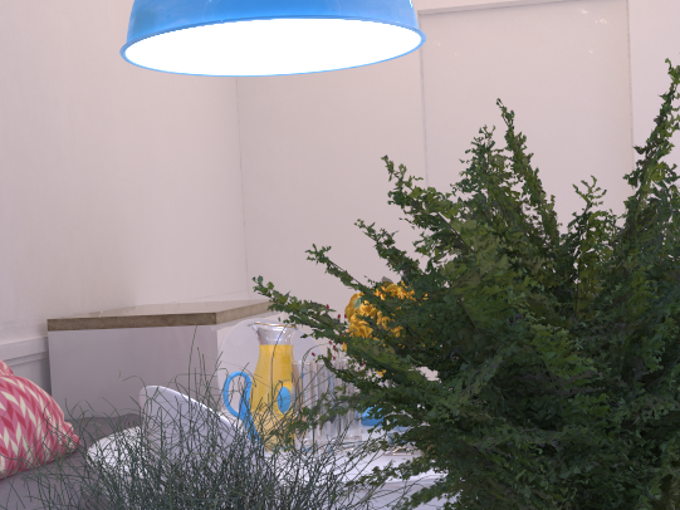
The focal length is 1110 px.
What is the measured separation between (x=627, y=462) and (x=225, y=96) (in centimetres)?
624

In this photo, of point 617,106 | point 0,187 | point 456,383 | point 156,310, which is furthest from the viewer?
point 617,106

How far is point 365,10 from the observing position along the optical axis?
1.89 metres

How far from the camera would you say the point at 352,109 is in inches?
273

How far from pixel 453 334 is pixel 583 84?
6335 millimetres

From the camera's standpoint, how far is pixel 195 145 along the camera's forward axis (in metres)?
6.15

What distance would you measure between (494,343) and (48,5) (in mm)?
3986

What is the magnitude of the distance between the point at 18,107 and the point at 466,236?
11.8ft

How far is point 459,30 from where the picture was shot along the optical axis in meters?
6.94

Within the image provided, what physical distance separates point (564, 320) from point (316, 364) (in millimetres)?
1561

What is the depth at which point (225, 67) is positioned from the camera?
2345 millimetres

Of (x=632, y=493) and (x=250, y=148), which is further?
(x=250, y=148)

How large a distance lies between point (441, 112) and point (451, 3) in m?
0.65

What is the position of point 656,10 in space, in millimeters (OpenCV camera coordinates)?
(1833, -1412, 6598)

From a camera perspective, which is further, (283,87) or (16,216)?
(283,87)

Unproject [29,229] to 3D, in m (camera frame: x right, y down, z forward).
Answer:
(-1.15, -0.09, 4.10)

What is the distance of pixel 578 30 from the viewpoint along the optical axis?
6.81m

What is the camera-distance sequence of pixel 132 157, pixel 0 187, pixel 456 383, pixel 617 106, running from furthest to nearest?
pixel 617 106 > pixel 132 157 > pixel 0 187 > pixel 456 383

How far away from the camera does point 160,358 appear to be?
4.02 meters

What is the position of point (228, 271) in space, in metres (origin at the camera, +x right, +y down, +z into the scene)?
(-0.67, 0.10, 6.65)

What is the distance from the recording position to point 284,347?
226cm

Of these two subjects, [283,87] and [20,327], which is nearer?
[20,327]

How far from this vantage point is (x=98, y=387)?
13.3ft
